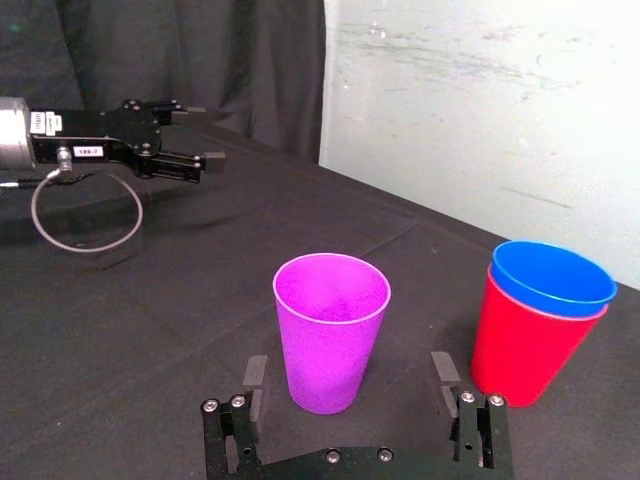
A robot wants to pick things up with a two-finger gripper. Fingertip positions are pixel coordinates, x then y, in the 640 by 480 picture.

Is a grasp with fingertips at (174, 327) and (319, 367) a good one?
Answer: No

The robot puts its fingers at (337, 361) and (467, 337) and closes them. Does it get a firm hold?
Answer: No

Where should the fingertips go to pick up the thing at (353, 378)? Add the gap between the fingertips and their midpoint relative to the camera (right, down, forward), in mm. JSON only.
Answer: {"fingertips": [[255, 317], [401, 332]], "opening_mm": 85, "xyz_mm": [2, 46, 228]}

